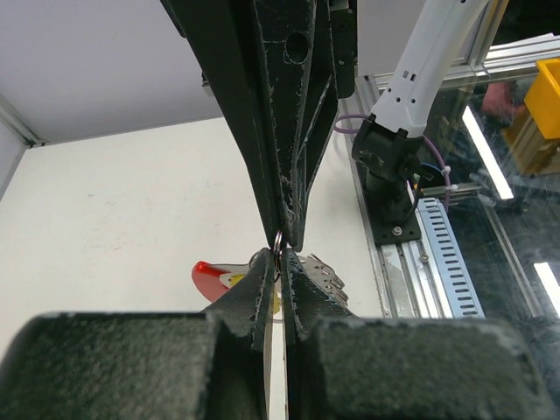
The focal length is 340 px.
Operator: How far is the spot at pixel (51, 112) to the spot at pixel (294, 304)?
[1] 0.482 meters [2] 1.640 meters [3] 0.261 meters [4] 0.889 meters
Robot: 4
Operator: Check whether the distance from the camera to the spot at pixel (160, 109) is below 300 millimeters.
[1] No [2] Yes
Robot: 1
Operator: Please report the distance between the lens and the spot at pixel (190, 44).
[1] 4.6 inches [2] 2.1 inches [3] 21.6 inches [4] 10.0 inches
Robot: 1
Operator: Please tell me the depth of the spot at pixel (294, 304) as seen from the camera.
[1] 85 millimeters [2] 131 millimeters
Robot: 1
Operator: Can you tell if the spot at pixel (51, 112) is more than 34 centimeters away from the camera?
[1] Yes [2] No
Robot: 1
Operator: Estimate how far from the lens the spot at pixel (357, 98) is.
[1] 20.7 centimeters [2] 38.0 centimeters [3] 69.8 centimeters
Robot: 3
